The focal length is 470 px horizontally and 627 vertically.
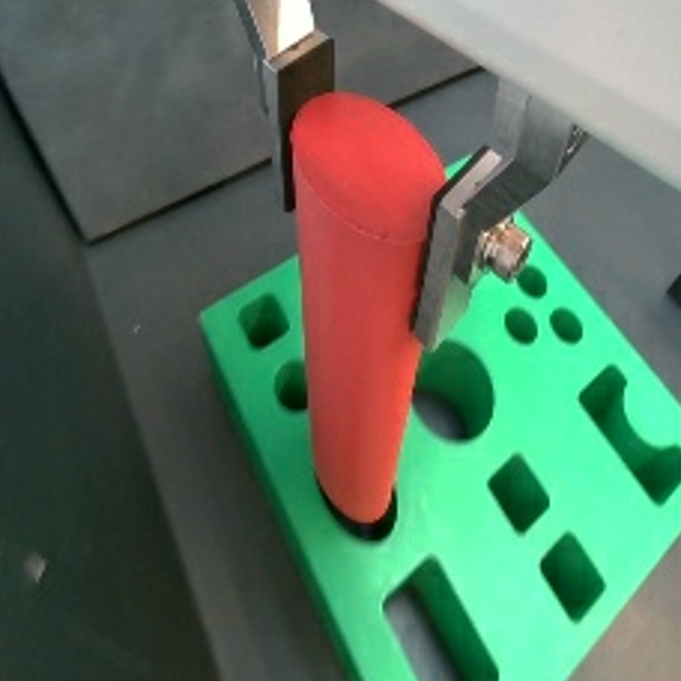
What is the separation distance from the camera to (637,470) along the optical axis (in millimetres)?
299

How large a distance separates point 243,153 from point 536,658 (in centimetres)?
34.3

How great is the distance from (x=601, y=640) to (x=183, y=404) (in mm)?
283

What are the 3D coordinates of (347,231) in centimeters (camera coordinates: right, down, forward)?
(0.2, -2.1, 11.8)

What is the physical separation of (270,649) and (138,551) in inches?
3.29

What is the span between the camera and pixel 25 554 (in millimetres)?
160

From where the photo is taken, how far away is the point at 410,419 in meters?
0.271

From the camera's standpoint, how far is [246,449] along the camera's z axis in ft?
0.981

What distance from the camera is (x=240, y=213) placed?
0.390m

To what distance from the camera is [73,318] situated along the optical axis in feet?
0.933

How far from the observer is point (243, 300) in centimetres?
29.5

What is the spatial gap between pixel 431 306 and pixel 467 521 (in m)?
0.153

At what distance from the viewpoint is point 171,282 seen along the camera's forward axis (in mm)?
356

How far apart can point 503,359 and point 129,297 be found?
267mm

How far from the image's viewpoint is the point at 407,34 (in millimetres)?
448

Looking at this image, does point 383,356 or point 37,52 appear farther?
point 37,52

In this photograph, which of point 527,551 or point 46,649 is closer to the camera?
point 46,649

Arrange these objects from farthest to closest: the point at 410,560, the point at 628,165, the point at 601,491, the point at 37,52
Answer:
the point at 628,165, the point at 37,52, the point at 601,491, the point at 410,560

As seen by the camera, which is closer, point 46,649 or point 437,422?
point 46,649

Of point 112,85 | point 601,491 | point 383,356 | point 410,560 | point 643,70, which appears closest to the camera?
point 643,70

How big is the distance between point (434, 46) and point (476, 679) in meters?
0.416

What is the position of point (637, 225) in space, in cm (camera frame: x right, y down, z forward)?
(27.3, -7.9, 42.9)

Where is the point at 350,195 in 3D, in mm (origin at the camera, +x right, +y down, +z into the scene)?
(3, -28, 122)
